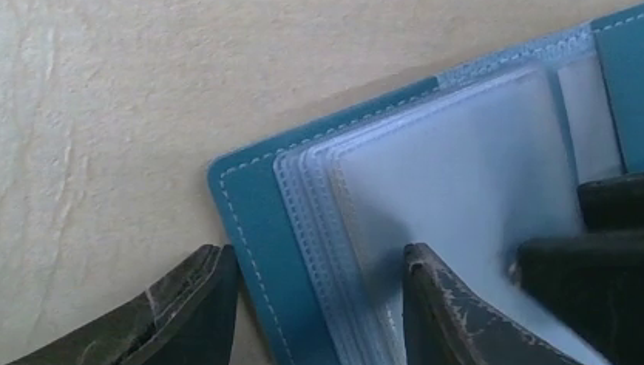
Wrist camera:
the spot at 19,160 observed depth (millimetres)	142
the spot at 74,167 distance from lens (millimetres)	145
the spot at 365,314 distance from viewpoint (millimetres)	161
straight-line distance the spot at 6,330 to the spot at 365,314 (millimetres)	80
